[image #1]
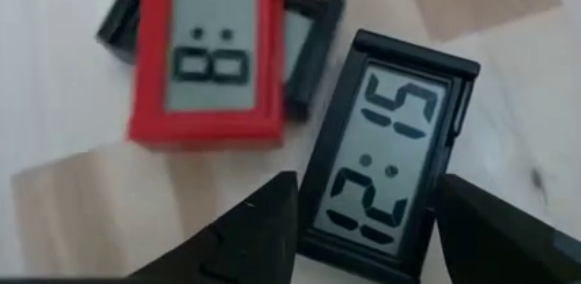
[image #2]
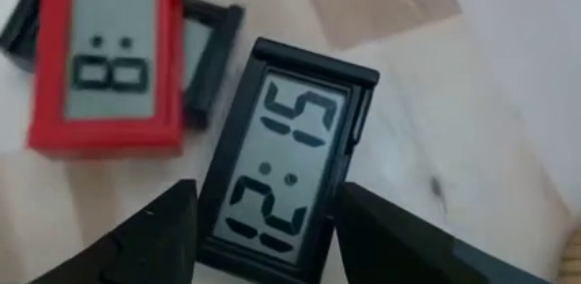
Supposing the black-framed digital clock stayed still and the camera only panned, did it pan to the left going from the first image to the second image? no
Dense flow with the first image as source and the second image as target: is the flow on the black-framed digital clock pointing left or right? left
